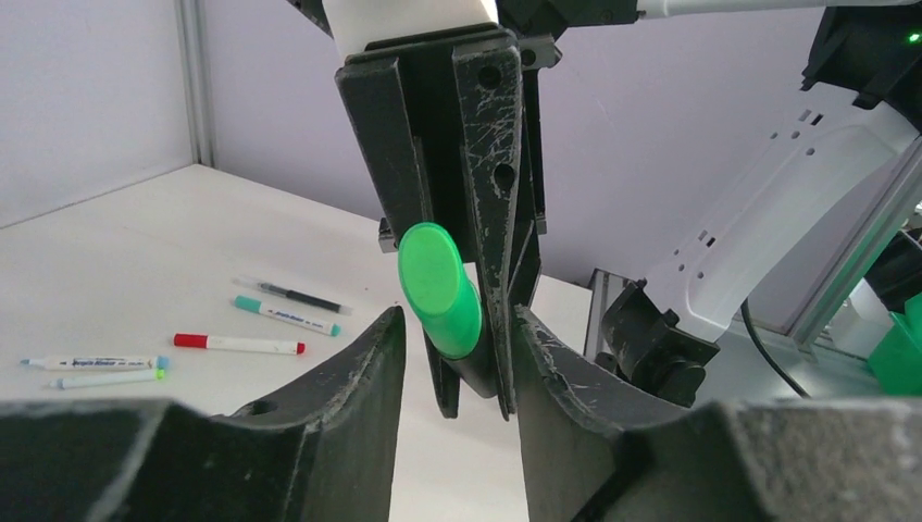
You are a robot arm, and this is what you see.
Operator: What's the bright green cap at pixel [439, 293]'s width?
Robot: 1.5 cm
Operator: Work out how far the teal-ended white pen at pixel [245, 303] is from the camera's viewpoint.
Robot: 51.4 cm
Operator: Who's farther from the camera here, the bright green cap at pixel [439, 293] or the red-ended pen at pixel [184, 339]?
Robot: the red-ended pen
